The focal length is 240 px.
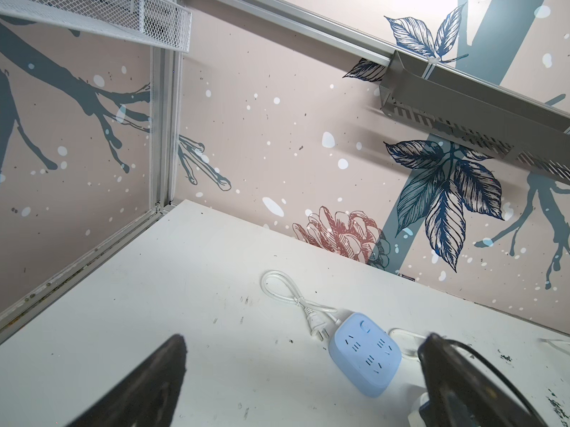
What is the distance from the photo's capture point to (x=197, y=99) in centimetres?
53.0

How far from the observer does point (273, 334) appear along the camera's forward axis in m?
0.386

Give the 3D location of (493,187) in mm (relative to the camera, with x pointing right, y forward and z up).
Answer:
(472, 505, 55)

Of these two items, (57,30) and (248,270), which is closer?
(57,30)

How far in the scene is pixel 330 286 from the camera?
1.656ft

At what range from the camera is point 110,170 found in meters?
0.471

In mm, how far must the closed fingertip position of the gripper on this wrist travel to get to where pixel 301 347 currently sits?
321

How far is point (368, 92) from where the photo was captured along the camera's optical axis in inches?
18.60

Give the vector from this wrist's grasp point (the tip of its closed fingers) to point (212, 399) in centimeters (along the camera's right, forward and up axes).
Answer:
(-9.2, 20.5, -15.9)

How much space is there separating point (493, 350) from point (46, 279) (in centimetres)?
83.5

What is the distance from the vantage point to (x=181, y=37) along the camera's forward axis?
43.6cm

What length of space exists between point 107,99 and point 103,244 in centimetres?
25.8

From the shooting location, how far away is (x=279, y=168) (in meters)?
0.569

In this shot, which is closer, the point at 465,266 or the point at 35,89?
the point at 35,89

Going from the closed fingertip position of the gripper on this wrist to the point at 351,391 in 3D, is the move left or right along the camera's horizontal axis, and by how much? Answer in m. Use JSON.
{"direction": "right", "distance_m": 0.090}

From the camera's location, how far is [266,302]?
431 millimetres

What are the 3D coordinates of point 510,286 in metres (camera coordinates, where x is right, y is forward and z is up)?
(0.596, 0.592, -0.180)

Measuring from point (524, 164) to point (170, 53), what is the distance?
627 millimetres

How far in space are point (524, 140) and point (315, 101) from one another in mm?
351

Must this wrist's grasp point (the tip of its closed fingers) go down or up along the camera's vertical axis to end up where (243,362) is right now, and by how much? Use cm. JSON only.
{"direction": "down", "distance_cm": 14.4}

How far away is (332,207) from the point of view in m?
0.587

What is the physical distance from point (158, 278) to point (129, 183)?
22.7 centimetres

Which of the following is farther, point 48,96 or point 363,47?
point 363,47

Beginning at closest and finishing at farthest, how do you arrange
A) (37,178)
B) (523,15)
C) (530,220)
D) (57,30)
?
(57,30) < (37,178) < (523,15) < (530,220)

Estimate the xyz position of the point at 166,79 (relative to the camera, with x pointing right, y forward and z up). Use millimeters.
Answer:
(-232, 487, 247)

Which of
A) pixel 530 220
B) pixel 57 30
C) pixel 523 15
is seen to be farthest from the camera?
pixel 530 220

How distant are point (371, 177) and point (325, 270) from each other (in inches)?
8.92
